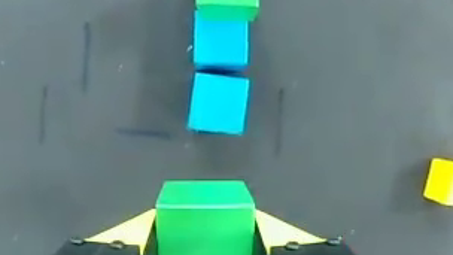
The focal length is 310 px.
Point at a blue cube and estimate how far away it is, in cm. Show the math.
Pixel: (218, 96)
Endpoints: (215, 131), (221, 75)
Span in pixels = √((221 - 215)² + (131 - 75)²) = 56 px
True span ≈ 3.1 cm
Depth = focal length · true span / span in pixels = 310 · 3.1 / 56 = 17.2 cm
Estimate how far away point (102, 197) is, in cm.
20.0
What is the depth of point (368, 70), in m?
0.198
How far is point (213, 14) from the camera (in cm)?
15.9
